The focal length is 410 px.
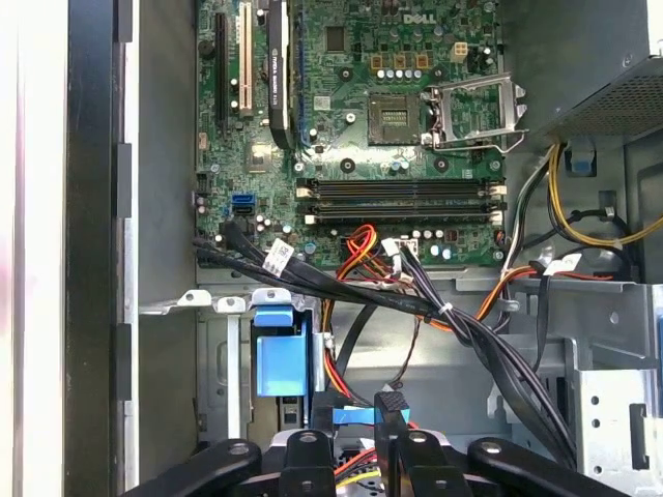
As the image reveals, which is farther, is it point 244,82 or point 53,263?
point 53,263

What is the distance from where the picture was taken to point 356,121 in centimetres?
32.8

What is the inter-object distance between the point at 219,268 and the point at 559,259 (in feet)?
0.806

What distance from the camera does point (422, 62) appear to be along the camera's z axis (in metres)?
0.326

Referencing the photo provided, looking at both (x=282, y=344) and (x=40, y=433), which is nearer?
(x=282, y=344)

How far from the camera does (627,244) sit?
1.035 feet

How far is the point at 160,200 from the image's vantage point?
243 millimetres

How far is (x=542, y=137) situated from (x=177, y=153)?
26.2 centimetres

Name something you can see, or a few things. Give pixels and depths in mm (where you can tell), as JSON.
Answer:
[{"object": "green motherboard", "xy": [383, 115], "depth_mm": 328}, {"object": "small black cable plug", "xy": [396, 386]}]

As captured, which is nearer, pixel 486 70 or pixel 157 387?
pixel 157 387

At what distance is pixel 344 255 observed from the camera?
322 mm

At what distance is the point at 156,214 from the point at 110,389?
0.346 ft

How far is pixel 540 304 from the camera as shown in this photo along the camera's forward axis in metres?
0.253

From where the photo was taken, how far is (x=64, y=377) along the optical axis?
0.163 meters

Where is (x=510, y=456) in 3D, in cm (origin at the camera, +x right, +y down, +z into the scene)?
(4.6, 5.2, 10.4)

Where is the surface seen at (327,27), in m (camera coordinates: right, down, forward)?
(-0.001, -0.183, 0.331)

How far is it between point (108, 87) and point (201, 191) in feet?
0.490

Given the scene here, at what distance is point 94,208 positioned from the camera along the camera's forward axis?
0.545ft
